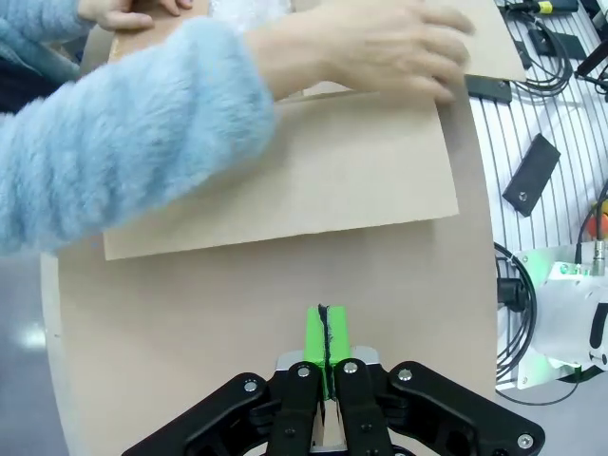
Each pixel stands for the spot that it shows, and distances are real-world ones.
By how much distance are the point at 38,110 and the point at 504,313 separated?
2.049ft

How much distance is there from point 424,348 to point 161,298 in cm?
32.2

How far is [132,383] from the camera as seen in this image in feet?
1.292

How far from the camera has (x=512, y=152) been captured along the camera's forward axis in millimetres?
517

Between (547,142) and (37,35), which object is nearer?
(37,35)

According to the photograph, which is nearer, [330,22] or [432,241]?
[330,22]

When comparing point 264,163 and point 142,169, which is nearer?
point 142,169

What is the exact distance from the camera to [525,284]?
45.8 centimetres

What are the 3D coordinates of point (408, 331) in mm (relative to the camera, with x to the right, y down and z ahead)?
(121, 111, 366)

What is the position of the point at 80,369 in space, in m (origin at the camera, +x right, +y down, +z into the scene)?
(-0.326, 0.201, 0.403)

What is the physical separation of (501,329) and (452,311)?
18.8 centimetres

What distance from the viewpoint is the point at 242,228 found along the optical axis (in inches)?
11.16

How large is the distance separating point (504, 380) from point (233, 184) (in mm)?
517

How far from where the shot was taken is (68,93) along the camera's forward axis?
0.187m

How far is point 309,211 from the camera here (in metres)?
0.280

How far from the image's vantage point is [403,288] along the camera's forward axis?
0.372m

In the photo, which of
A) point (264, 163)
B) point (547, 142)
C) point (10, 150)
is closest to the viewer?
point (10, 150)

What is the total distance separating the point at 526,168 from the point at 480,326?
1.025 feet

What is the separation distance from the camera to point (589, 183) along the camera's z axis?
1.609 feet

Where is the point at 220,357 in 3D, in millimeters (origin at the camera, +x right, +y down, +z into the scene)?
(-97, 150, 386)

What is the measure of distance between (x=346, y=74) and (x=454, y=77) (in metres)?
0.096

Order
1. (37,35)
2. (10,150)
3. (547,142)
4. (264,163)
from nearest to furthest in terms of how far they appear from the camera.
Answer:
(10,150) < (264,163) < (37,35) < (547,142)

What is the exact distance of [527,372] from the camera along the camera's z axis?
1.495 ft
